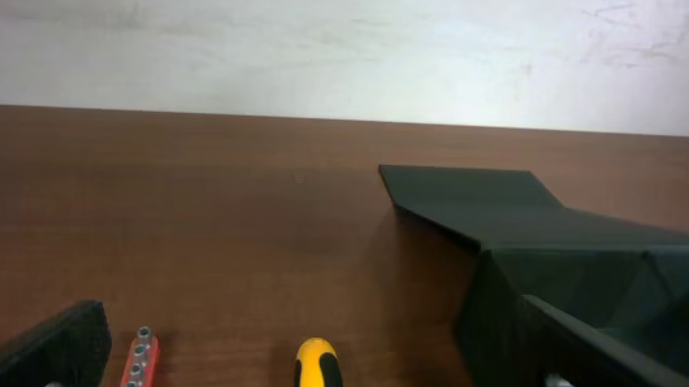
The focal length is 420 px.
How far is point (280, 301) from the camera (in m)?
0.324
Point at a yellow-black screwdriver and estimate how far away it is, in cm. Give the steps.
Pixel: (319, 383)
Opposite edges: (295, 370), (339, 370)
Apparent span = 339 − 295 = 44 px
Real span ≈ 2.6 cm
Distance = focal length × real span ÷ apparent span = 420 × 2.6 ÷ 44 = 24.8 cm
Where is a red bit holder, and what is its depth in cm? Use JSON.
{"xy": [143, 357], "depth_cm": 25.1}
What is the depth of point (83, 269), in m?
0.332
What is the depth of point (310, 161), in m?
0.523
